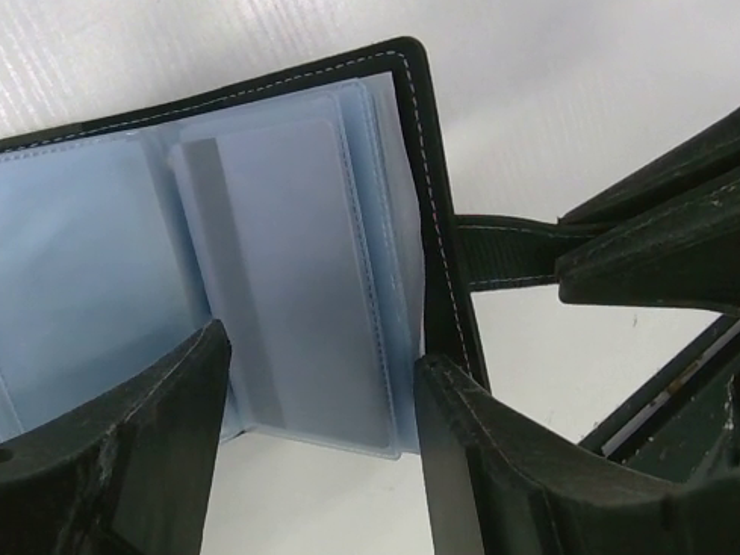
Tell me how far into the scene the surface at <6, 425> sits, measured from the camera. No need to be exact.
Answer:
146mm
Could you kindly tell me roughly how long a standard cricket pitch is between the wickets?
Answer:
About 20 metres (22 yards)
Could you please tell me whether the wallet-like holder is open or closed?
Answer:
The holder is open, with its clear sleeves showing.
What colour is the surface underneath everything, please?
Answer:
White or pale grey
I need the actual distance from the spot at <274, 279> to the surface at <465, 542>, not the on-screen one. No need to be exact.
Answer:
86mm
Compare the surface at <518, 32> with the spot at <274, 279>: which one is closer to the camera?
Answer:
The spot at <274, 279>
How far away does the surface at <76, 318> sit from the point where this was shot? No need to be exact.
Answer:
150mm
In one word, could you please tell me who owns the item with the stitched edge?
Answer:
Unknown
